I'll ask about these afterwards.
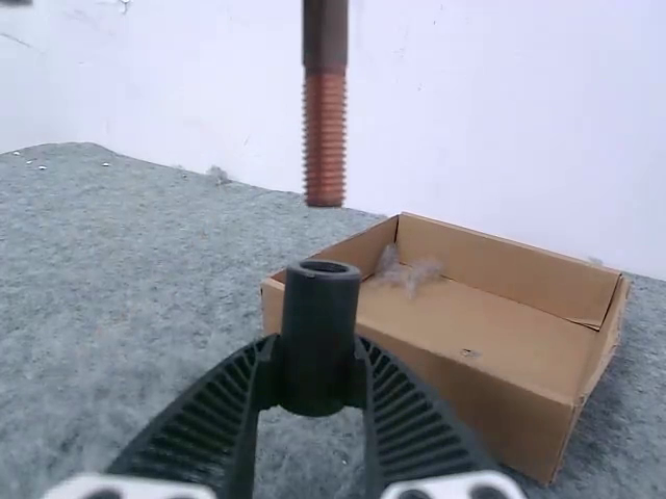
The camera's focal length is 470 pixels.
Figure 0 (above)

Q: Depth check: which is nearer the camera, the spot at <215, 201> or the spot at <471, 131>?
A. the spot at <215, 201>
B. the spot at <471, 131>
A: B
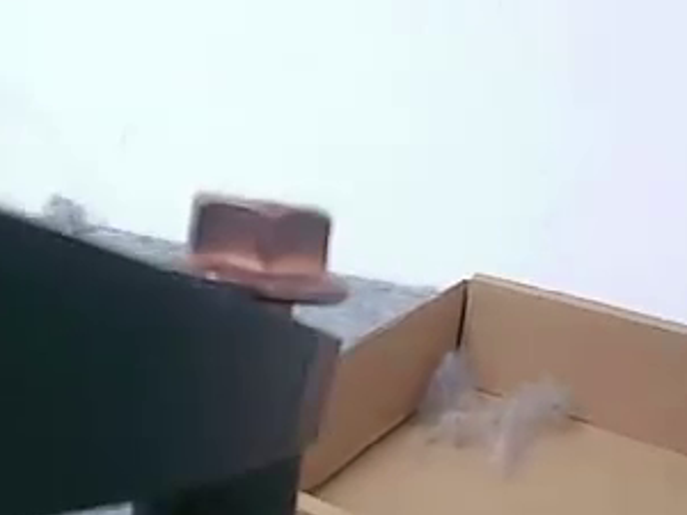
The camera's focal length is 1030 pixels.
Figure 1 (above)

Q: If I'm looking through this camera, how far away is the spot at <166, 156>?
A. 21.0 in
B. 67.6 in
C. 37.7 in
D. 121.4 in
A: A
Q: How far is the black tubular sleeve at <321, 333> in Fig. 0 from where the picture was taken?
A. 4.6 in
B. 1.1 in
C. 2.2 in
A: A
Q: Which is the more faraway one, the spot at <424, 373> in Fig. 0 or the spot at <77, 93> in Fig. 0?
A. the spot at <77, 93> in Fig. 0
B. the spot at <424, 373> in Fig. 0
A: A
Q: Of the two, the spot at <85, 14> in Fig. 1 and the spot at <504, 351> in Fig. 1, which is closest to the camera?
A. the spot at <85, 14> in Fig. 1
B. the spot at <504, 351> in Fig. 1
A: B
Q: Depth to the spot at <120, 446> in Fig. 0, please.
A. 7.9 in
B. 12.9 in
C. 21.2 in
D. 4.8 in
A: A
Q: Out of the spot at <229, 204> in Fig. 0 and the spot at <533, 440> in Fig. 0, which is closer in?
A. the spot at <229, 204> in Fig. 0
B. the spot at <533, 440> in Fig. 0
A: B
